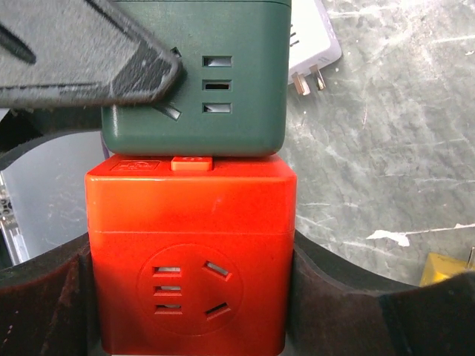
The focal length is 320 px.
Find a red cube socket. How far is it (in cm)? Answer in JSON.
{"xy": [191, 215], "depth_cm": 8.8}
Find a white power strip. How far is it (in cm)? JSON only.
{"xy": [315, 48], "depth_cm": 22.8}
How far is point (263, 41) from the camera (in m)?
0.087
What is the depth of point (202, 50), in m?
0.088
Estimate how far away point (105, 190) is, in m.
0.086
